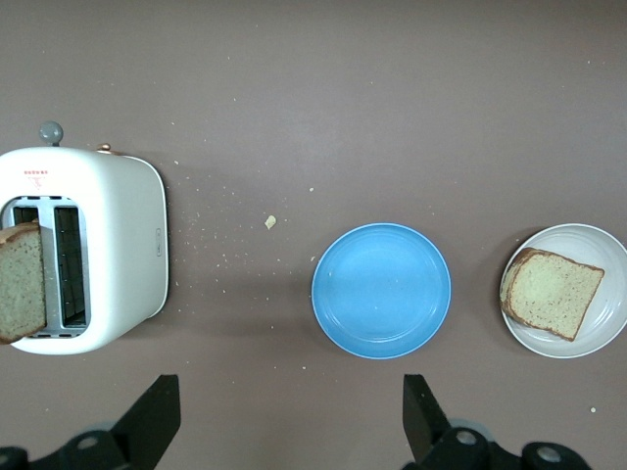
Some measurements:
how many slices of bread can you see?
there are two slices of bread.

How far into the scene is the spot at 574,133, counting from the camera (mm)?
~540 mm

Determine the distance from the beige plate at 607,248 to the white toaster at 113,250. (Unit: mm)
~658 mm

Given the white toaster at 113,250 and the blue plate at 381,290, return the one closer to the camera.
the white toaster

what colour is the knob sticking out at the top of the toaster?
grey

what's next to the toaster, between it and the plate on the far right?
an empty blue plate

